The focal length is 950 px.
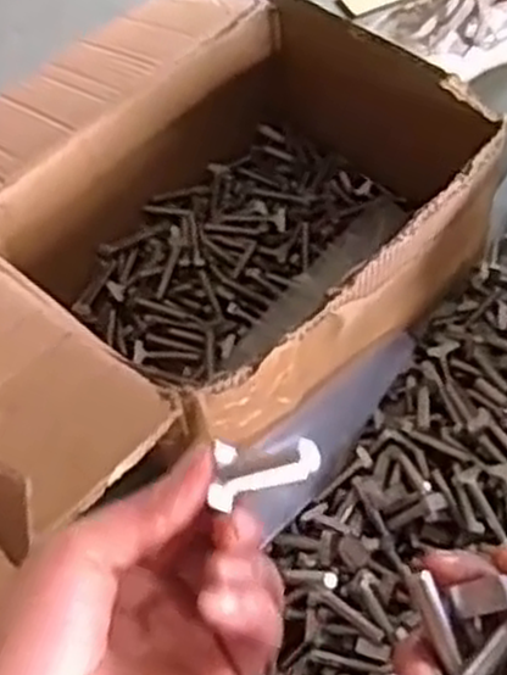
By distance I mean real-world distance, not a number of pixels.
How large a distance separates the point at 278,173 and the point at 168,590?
577 mm

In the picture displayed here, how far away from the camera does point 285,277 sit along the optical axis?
793 millimetres

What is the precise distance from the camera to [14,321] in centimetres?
63.1

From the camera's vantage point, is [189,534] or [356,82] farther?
[356,82]

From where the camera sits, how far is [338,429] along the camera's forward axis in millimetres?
706

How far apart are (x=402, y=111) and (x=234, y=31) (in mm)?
175

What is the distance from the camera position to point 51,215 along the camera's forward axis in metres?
0.754

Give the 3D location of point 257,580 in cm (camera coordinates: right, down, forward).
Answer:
(0.2, 7.8, 32.4)

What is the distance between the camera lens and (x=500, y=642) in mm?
301

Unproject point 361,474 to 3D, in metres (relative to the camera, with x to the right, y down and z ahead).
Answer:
(0.079, 0.098, 0.707)

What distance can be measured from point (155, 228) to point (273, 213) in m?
0.103

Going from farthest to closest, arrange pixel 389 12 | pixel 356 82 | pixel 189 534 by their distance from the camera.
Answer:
pixel 389 12
pixel 356 82
pixel 189 534

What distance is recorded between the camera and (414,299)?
742 mm

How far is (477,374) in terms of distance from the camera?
73.9 centimetres

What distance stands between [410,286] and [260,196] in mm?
189

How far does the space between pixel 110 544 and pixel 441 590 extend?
4.21 inches

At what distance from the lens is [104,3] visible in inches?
44.08

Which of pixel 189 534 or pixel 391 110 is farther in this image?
pixel 391 110

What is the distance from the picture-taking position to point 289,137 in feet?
2.834

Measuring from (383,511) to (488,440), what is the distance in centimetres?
9.1

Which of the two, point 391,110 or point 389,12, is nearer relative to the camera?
point 391,110

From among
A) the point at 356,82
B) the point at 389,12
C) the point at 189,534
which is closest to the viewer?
the point at 189,534

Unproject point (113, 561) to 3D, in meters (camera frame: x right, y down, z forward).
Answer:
(-0.043, 0.069, 0.313)
